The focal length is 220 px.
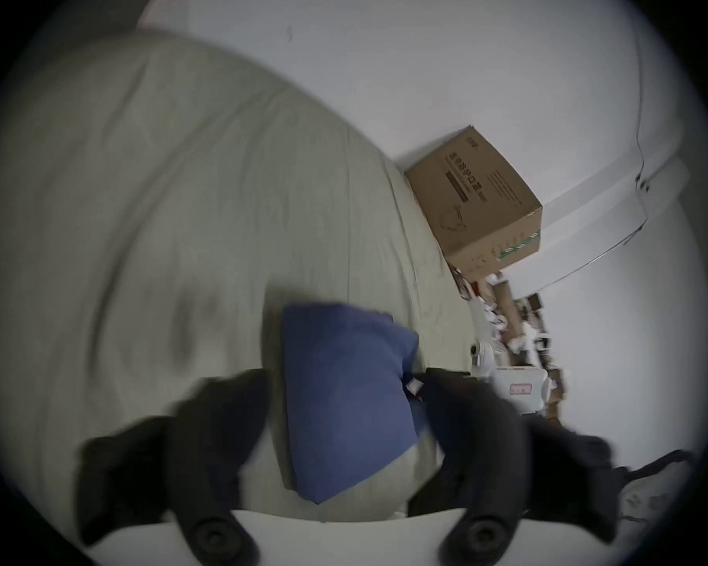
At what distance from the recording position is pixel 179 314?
0.118 meters

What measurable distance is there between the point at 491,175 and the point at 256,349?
3.658 feet

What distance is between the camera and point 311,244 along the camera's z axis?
0.255 metres

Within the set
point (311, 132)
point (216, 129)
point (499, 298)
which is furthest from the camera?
point (499, 298)

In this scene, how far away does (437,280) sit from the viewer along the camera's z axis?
636mm

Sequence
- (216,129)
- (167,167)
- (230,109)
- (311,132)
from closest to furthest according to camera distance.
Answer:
(167,167)
(216,129)
(230,109)
(311,132)

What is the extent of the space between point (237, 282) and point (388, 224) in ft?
1.280

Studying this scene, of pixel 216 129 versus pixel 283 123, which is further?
pixel 283 123

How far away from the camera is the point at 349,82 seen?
2.144 feet

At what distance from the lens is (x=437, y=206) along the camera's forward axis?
3.233 ft

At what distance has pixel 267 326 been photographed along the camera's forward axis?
0.563 ft

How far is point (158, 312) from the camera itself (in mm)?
106

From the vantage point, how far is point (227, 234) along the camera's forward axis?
0.172 metres

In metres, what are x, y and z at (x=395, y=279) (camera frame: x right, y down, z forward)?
(0.075, -0.007, 0.395)

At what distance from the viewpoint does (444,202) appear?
3.157ft

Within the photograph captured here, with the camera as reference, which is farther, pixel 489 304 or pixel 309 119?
pixel 489 304

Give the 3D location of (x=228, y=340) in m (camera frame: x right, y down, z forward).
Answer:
(-0.091, 0.042, 0.141)

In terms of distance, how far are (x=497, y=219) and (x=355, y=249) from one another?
785 mm

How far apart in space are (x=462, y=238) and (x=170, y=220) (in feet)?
3.208

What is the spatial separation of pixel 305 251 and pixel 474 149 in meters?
1.130

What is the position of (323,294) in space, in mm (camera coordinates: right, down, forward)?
(-33, 12, 238)

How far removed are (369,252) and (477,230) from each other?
28.18 inches
